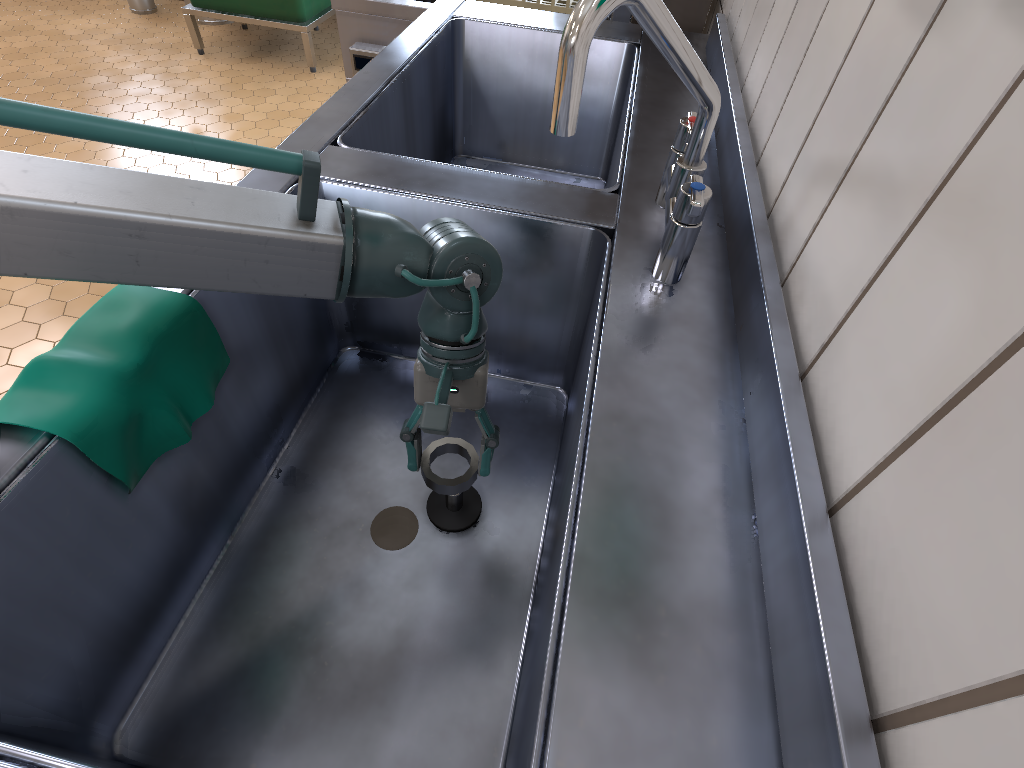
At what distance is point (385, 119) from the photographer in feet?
2.819

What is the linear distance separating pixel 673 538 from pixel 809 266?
248mm

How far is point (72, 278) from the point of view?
35.8cm

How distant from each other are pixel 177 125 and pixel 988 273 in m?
3.116

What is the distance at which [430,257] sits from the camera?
1.448 feet

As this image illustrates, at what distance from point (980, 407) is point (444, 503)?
0.561 m

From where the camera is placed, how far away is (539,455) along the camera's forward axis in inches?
29.87

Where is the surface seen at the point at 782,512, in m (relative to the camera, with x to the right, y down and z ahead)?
(0.176, 0.084, 0.349)

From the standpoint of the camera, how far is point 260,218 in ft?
1.257

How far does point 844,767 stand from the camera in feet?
0.794

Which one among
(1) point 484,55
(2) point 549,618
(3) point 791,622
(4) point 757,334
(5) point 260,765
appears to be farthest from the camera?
(1) point 484,55

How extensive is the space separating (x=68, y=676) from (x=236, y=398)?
0.284 m

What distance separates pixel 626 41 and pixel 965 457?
1.103 meters

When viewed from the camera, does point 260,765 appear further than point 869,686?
Yes

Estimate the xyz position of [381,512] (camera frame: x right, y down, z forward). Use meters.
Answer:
(-0.167, 0.164, 0.684)

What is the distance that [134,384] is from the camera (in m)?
0.448

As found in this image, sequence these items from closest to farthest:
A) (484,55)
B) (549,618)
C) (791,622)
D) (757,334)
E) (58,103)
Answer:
(791,622) < (549,618) < (757,334) < (484,55) < (58,103)

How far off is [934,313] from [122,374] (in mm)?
561

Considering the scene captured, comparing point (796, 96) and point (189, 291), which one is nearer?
point (189, 291)

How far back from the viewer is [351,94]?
0.814 m

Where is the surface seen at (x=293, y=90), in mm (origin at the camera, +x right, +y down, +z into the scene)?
(-1165, -1565, 2854)

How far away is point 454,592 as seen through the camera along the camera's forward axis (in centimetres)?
62.6

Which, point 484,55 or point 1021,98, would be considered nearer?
point 1021,98
